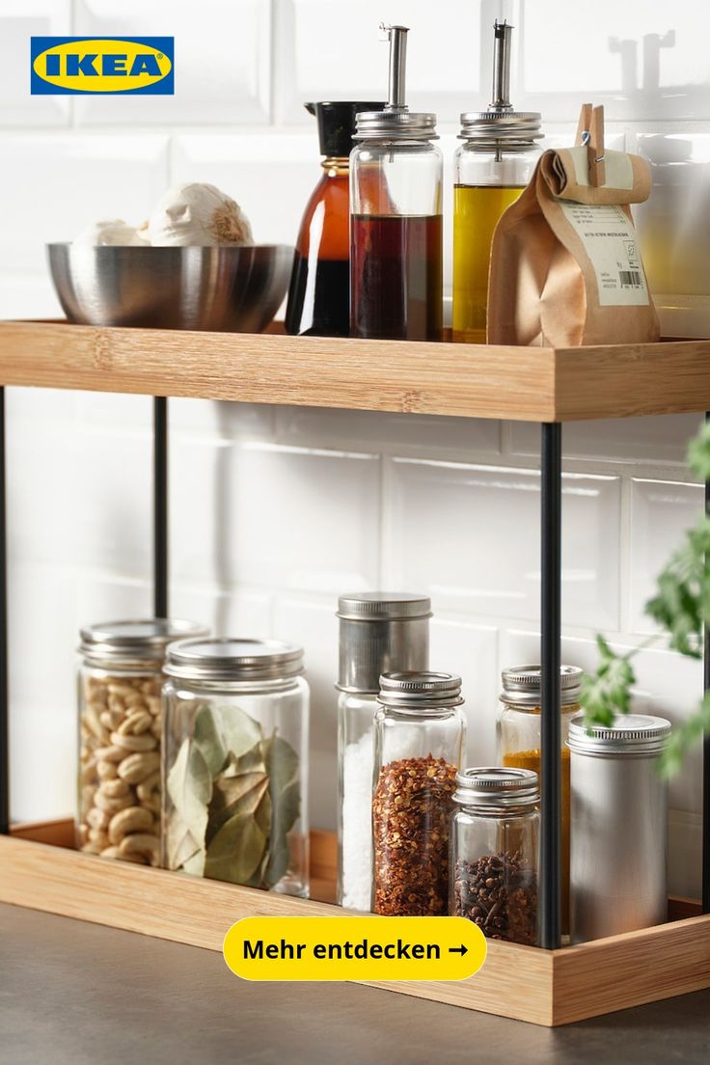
Planning a pinch grasp: is the glass bottle with dark vinegar located at x=395, y=217 narrower than the 0.089 feet finger gap? (yes/no) -> no
narrower than 0.5 feet, the glass jar with bay leaves located at x=236, y=763? (yes/no) -> yes
